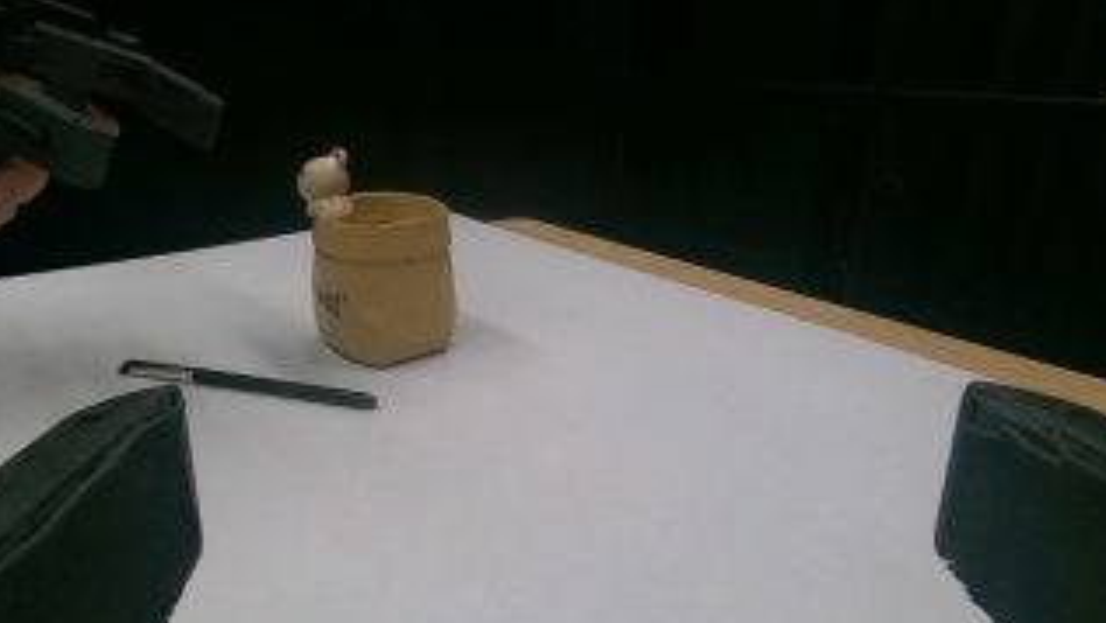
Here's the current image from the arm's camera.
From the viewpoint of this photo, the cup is 379 millimeters away.
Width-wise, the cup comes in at 74 millimeters.
